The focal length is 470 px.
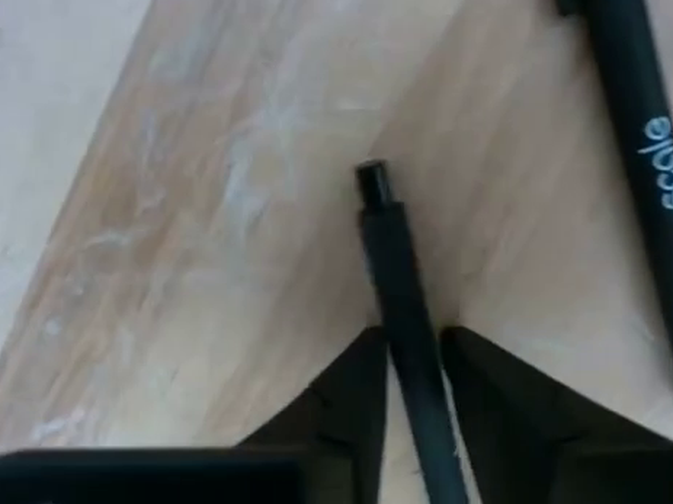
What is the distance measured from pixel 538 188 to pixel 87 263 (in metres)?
0.071

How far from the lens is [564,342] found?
0.234 feet

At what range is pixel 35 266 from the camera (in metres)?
0.081

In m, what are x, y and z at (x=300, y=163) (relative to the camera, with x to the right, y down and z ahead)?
(-0.005, -0.012, 0.065)

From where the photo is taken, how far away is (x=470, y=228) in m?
0.066

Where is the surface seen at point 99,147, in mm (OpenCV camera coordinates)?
(-35, -16, 73)

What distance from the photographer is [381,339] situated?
75 mm

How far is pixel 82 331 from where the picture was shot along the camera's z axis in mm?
84

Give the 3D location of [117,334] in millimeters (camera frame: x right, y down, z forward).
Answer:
(-38, 14, 84)

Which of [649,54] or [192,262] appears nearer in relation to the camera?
[649,54]

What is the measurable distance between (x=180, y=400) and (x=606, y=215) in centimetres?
7.8

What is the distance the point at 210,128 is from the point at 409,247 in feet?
0.105

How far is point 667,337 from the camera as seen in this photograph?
69 mm

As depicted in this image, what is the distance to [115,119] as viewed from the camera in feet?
0.235

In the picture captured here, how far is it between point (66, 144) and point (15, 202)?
13 millimetres

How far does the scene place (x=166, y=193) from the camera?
0.244 feet

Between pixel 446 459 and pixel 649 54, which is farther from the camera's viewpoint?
pixel 446 459

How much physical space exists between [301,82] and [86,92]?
3.3 centimetres

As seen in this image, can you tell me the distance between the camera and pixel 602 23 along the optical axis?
0.059 meters
